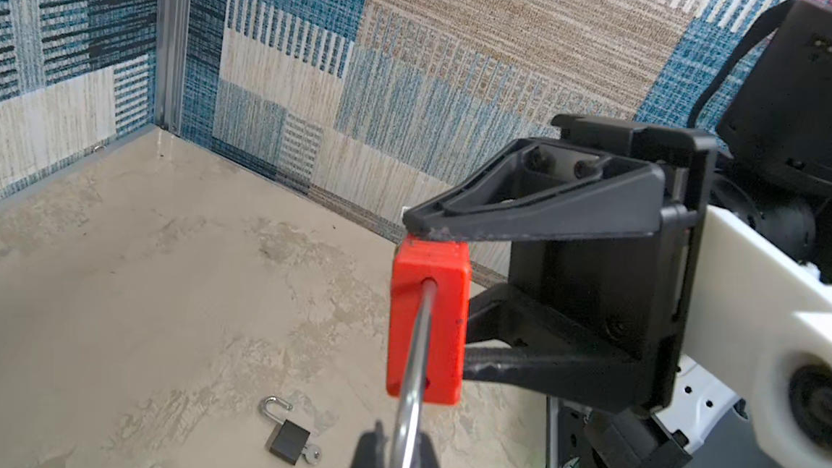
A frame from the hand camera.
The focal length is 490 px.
Panning a tight window horizontally from the red padlock located at <422, 259> toward the small dark padlock located at <292, 445>: is that a pan to the left or right? left
If you rotated the image a half turn, which side of the red padlock located at <422, 259> would the small dark padlock located at <292, 445> be on, right or left? right
